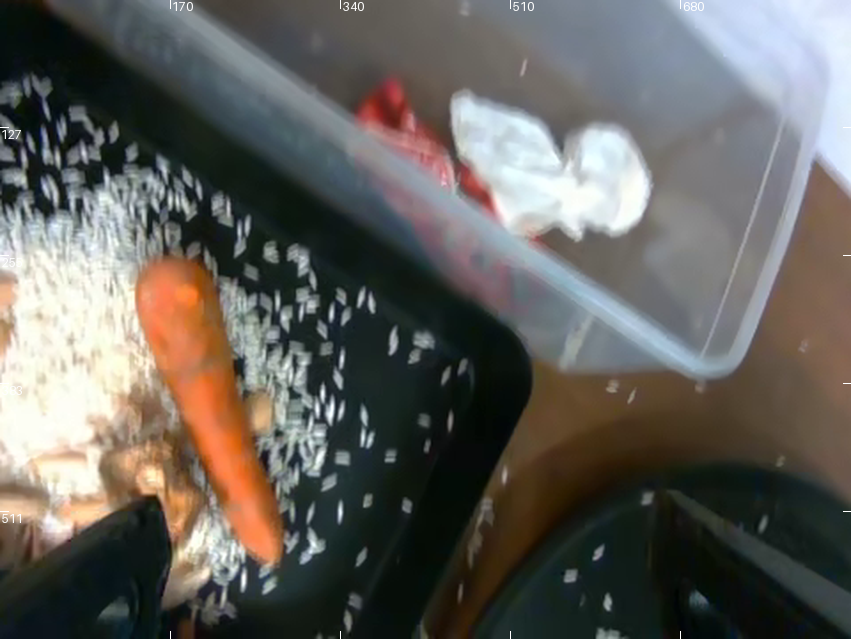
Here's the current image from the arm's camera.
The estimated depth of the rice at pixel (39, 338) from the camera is 0.23m.
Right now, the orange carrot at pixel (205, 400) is 0.15m from the gripper tips.
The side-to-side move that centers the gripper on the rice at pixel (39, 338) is 0.15m left.
